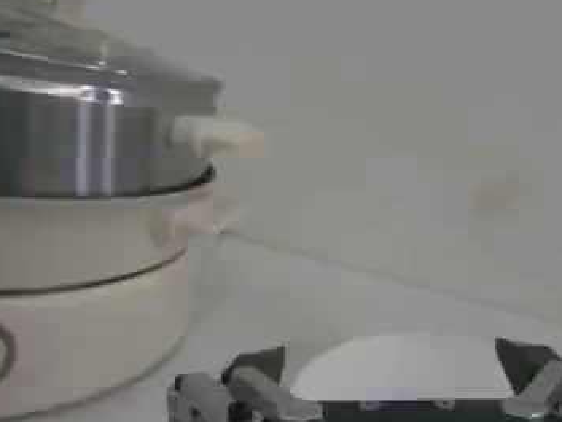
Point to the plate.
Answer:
(398,389)

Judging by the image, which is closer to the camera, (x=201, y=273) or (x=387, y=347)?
(x=387, y=347)

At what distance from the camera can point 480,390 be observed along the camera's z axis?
1.412 ft

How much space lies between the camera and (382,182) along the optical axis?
0.67 meters

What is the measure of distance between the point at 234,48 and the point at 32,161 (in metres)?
0.46

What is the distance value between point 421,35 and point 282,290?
34.7cm

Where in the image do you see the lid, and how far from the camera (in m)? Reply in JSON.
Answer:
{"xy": [32, 66], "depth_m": 0.286}

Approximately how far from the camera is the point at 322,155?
27.14 inches

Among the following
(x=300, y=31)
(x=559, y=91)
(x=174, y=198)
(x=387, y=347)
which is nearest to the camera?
(x=174, y=198)

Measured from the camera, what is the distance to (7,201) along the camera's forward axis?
295 millimetres

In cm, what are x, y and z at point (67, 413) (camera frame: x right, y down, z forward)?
(-13.9, 13.4, 36.6)

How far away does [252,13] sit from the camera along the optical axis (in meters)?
0.70

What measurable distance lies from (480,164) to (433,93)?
4.16 inches

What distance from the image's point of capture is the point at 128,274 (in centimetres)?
36.0

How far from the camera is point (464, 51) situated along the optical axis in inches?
23.70

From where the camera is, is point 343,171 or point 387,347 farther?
point 343,171

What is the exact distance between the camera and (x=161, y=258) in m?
0.38

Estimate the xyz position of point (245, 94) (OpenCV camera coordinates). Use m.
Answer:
(-0.043, -0.154, 0.716)

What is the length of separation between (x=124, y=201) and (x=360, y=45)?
0.42 metres
